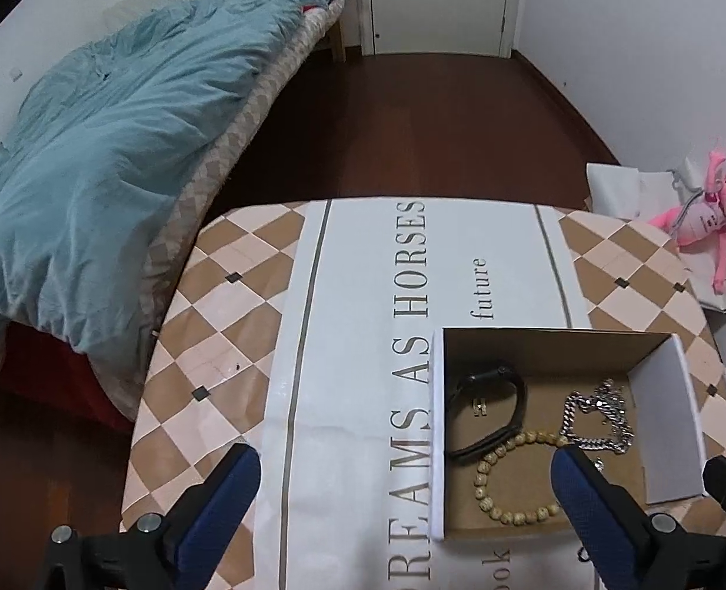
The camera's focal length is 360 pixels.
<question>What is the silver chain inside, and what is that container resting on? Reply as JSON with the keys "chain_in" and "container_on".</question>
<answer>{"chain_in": "open box", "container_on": "table"}</answer>
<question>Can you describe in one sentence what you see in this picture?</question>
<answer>An open box holding a black band, a beaded bracelet and a silver chain sits on a covered table in a room, with a bed with blue bedding to the left.</answer>
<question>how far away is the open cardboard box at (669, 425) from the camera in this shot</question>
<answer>about 0.172 metres</answer>
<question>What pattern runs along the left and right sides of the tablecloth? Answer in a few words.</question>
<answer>Brown and cream diamond checks</answer>
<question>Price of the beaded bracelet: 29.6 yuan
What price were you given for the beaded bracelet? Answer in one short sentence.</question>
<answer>The beaded bracelet costs 29.6 yuan.</answer>
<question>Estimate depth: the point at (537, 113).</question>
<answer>about 1.372 metres</answer>
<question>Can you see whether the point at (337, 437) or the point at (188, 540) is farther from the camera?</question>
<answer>the point at (337, 437)</answer>
